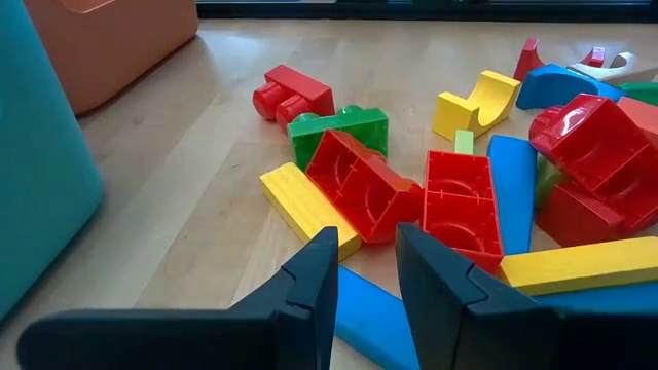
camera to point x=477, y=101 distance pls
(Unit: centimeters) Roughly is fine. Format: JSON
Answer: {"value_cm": 26}
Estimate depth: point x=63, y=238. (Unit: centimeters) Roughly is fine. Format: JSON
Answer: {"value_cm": 18}
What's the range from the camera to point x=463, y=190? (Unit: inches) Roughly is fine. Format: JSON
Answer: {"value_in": 7}
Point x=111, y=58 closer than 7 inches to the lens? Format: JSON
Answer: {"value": false}
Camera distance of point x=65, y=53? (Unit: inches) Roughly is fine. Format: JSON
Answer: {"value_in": 10}
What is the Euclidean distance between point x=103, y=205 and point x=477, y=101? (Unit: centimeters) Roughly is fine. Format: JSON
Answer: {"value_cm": 28}
